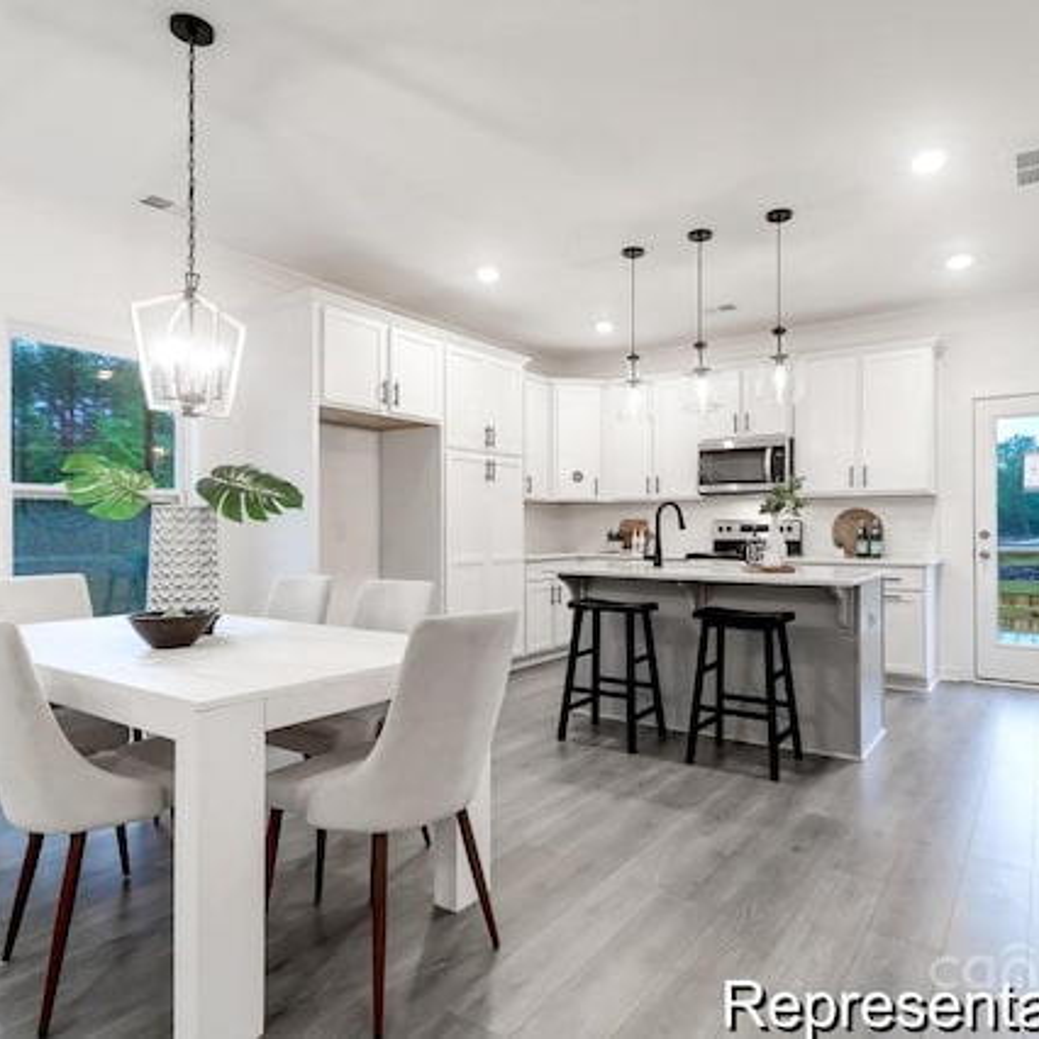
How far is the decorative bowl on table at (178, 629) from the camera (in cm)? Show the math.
Edge pixels: (129, 622), (219, 618)
True size ≈ 26.8 cm
Apparent size = √((219 - 129)² + (622 - 618)²) = 90 px
Focal length ≈ 740 px
Depth = focal length × true size / apparent size = 740 × 26.8 / 90 = 220.4 cm
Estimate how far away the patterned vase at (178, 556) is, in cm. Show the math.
Edge pixels: (183, 503), (183, 610)
True size ≈ 34.7 cm
Apparent size = 610 - 503 = 107 px
Depth = focal length × true size / apparent size = 740 × 34.7 / 107 = 240.0 cm
